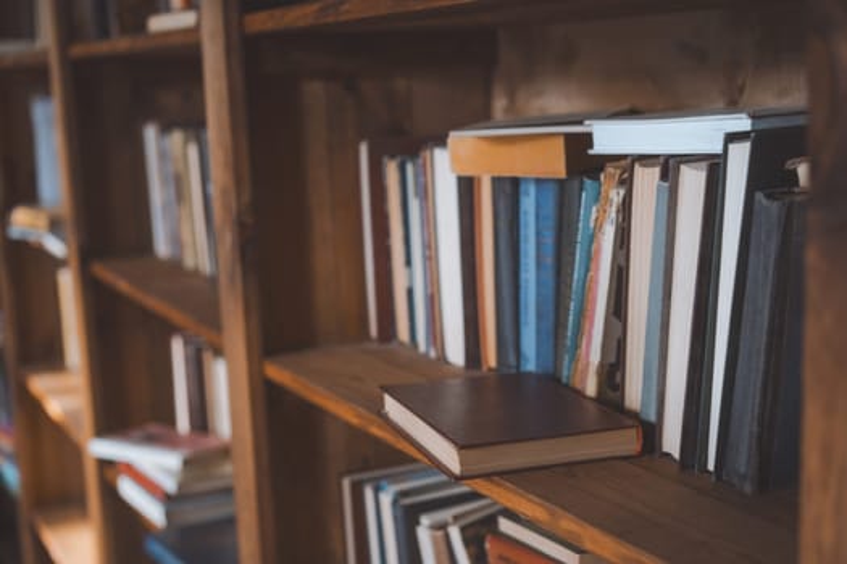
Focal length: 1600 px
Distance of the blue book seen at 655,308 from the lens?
1156 mm or so.
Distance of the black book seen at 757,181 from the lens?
1045 mm or so.
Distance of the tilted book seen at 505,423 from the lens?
1185 mm or so.
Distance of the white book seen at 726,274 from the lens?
1072 mm or so.
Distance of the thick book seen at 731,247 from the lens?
1067 mm or so.
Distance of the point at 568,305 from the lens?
1273 mm or so.
